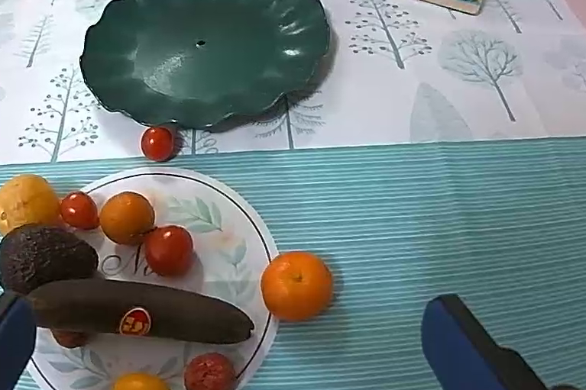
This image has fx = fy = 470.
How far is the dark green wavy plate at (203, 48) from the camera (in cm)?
45.3
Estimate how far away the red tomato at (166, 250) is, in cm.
33.3
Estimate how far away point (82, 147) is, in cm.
40.3
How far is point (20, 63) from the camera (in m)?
0.486
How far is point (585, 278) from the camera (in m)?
0.276
